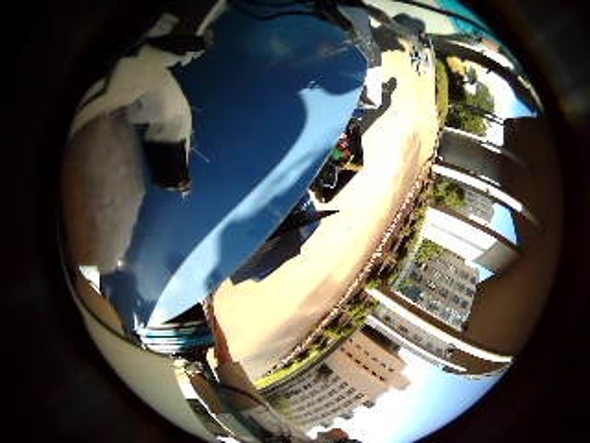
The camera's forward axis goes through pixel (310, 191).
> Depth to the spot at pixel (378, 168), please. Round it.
7 ft
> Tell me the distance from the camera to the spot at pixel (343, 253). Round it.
8 ft
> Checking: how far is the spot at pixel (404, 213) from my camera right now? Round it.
14 ft
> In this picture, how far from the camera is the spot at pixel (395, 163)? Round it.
8 ft
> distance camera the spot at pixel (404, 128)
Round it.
8 ft
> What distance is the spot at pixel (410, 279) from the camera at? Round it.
18 ft
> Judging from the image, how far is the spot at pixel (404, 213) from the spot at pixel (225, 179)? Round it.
17 ft
